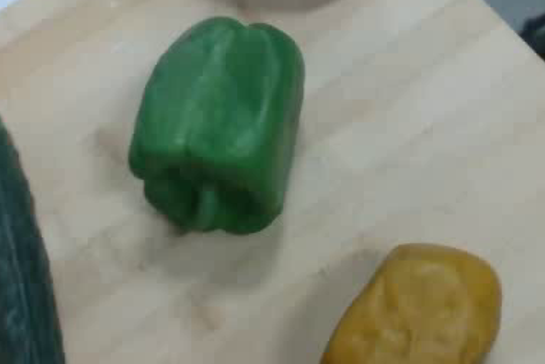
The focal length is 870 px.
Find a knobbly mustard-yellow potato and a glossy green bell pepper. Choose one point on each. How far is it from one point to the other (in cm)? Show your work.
Knobbly mustard-yellow potato: at (411, 356), depth ~ 32.7 cm
Glossy green bell pepper: at (222, 123), depth ~ 35.0 cm
Offset in the image plane ~ 11.7 cm
Depth offset = 35.0 - 32.7 = 2.3 cm
Total distance = sqrt(offset in the image plane**2 + depth offset**2) = sqrt(11.7**2 + 2.3**2) = 11.9 cm
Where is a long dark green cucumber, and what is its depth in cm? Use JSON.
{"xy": [2, 312], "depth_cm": 36.3}
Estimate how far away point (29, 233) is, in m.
0.38
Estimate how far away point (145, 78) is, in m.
0.42
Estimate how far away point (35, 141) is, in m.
0.42
